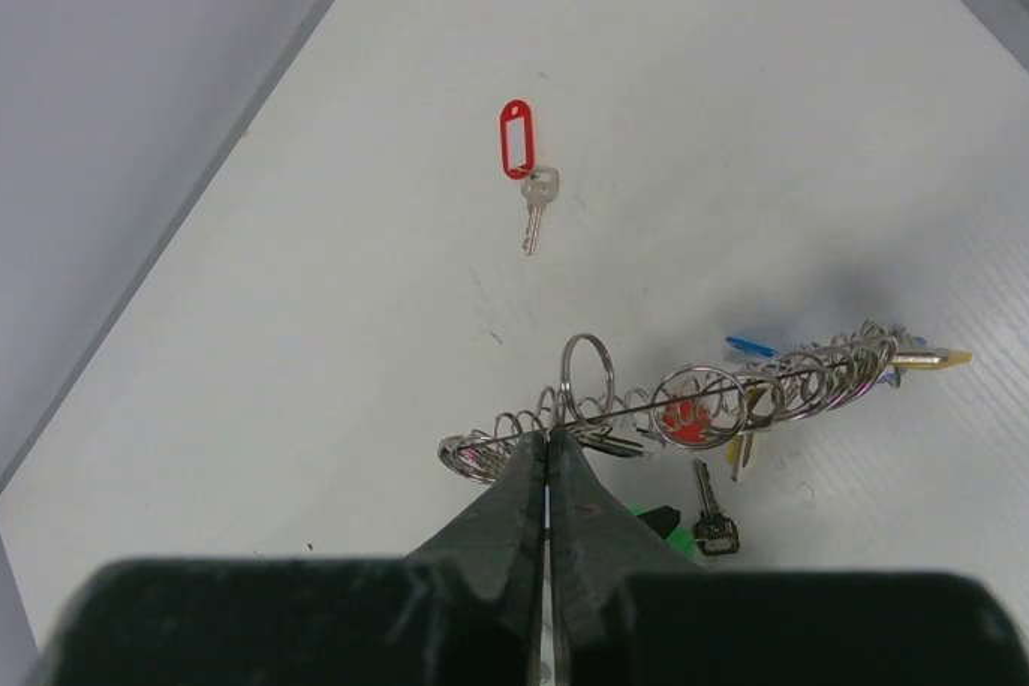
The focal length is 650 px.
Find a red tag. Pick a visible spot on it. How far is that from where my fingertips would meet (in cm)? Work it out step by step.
Where the fingertips would meet: pixel (548, 442), depth ≈ 14.9 cm
Red tag: pixel (514, 116), depth ≈ 40.0 cm
Ahead = object depth − fingertip depth = 40.0 − 14.9 = 25.1 cm
Right of the fingertips ≈ -2.3 cm
Down from the fingertips ≈ -17.2 cm
Distance = √(ahead² + right² + down²) = √(25.1² + (-2.3)² + (-17.2)²) = 30.5 cm
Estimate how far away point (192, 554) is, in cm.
60.9
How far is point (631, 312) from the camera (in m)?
0.368
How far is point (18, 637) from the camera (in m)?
0.839
